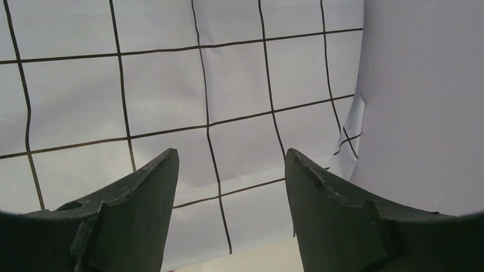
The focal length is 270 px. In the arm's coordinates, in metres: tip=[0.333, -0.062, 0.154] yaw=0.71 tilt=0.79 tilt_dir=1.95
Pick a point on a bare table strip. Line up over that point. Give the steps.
Bare table strip: at (249, 261)
Going straight down, the gripper lands at: (190, 119)
Gap right in the image ≈ 0.068 m
Gap up in the image ≈ -0.181 m
Image right, in the arm's axes = (cos(yaw), sin(yaw)) = (cos(0.71), sin(0.71)) = (0.758, 0.652)
Image up, in the arm's axes = (-sin(yaw), cos(yaw)) = (-0.652, 0.758)
Move = gap right * image right + gap up * image up = 0.068 * (0.758, 0.652) + (-0.181) * (-0.652, 0.758) = (0.170, -0.093) m
New position = tip + move = (0.333, -0.062) + (0.170, -0.093) = (0.503, -0.155) m
Distance to move = sqrt(0.170^2 + (-0.093)^2) = 0.194 m
Lined up before moving (within 0.02 m)? 0.194 >= 0.02, so no
